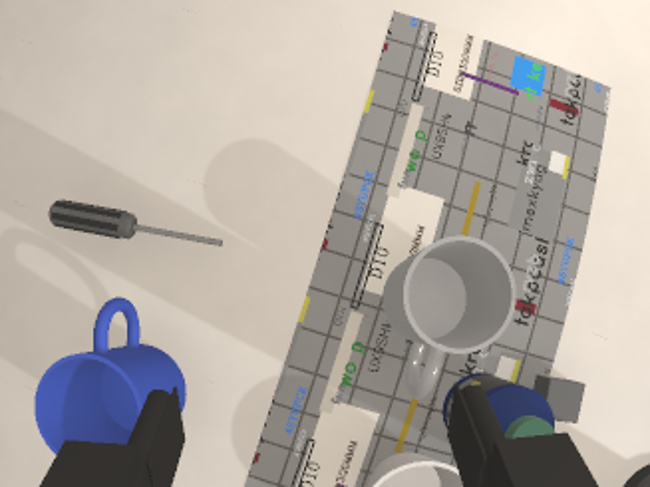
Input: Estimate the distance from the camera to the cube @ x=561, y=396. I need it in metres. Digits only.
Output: 0.40
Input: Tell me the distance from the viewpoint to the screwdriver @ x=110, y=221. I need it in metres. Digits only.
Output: 0.43
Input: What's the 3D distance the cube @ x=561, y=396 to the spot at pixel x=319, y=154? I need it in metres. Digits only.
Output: 0.27
